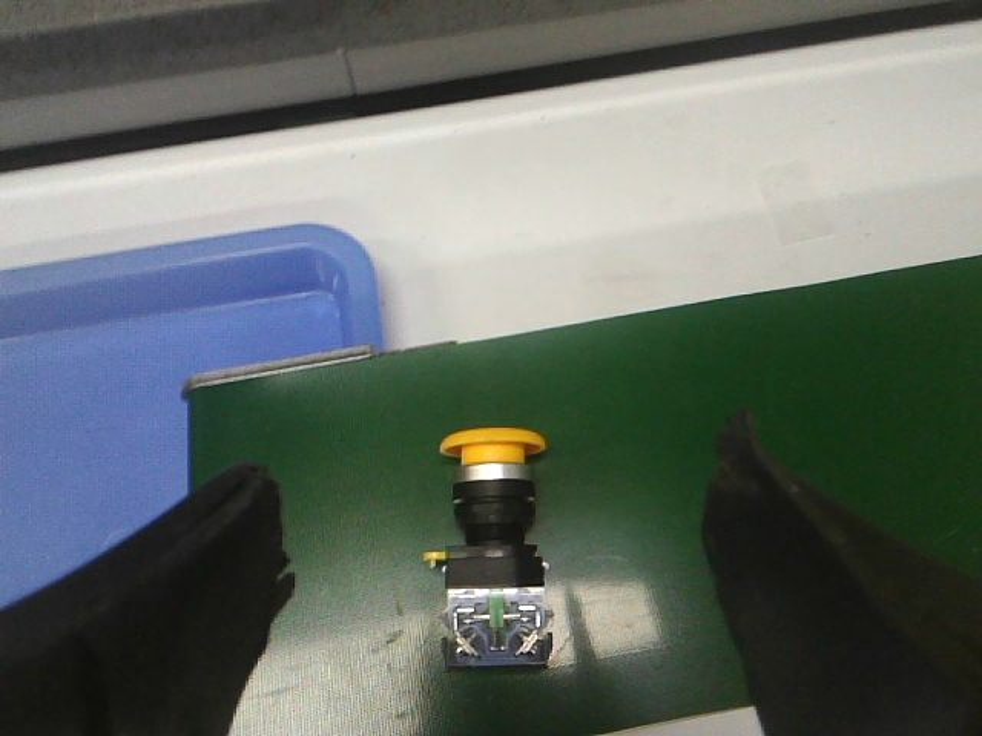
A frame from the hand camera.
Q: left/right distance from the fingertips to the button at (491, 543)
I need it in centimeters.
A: The horizontal offset in the image from the tool tip to the button at (491, 543) is 0.2 cm to the right.
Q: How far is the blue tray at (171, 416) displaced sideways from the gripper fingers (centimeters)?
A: The lateral offset of the blue tray at (171, 416) from the gripper fingertips is 14.8 cm to the left.
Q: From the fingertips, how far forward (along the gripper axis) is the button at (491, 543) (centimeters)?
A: Along where the gripper points, the separation between its tips and the button at (491, 543) is 11.7 cm.
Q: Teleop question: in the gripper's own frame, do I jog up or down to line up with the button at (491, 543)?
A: For pointing at the button at (491, 543), the required vertical shift in the gripper's frame is down.
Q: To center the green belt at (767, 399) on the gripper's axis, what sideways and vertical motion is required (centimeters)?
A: The sideways and vertical offset from the gripper's axis to the green belt at (767, 399) is 10.7 cm to the right and 5.0 cm down.
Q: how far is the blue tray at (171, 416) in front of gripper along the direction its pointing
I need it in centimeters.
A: Along where the gripper points, the separation between its tips and the blue tray at (171, 416) is 22.8 cm.
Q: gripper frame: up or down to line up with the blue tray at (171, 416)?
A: For pointing at the blue tray at (171, 416), the required vertical shift in the gripper's frame is down.
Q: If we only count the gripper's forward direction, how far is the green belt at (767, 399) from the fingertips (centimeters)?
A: The forward offset of the green belt at (767, 399) from the gripper's fingertips along the gripper's axis is 16.1 cm.
